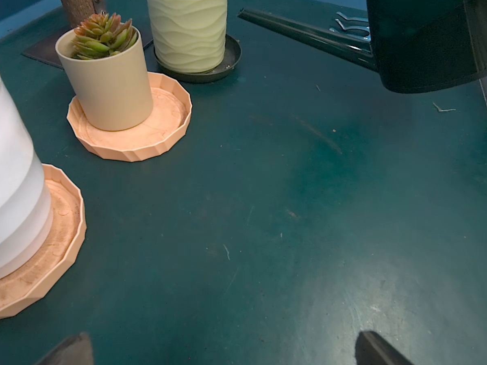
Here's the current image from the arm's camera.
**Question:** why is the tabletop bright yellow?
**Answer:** it isn't yellow, the tabletop is a dark teal green.

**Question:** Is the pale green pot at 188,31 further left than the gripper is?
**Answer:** Yes.

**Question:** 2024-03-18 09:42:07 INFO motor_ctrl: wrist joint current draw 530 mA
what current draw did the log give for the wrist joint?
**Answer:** 530 mA

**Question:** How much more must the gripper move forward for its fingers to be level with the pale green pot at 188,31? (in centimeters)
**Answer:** Around 32.1 cm.

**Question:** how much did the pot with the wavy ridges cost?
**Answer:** can't tell from a photo

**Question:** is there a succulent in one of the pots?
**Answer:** yes, there is

